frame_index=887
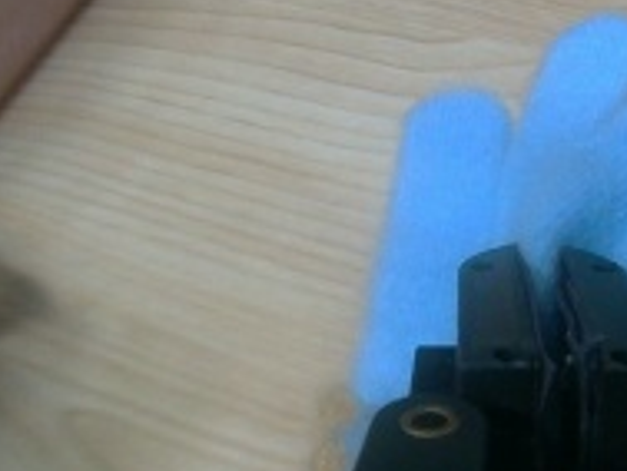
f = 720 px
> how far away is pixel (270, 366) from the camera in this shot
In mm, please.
~169 mm
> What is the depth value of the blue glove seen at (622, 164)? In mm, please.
~139 mm
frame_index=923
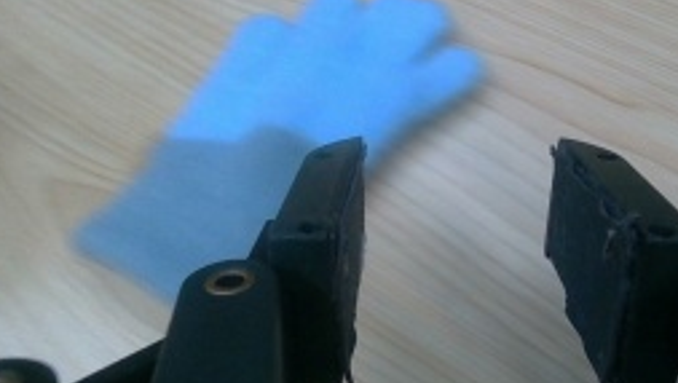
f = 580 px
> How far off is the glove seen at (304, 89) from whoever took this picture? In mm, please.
~189 mm
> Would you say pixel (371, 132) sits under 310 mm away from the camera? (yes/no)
Yes
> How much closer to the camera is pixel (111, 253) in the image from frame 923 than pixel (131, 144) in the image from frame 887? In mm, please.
61 mm
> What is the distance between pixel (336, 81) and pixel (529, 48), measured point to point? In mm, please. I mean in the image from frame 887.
~54 mm
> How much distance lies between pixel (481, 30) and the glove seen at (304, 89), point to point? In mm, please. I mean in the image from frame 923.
~67 mm
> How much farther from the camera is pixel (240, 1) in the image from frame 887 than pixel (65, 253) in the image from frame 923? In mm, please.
50 mm
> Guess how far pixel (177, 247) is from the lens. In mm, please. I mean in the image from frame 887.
~201 mm
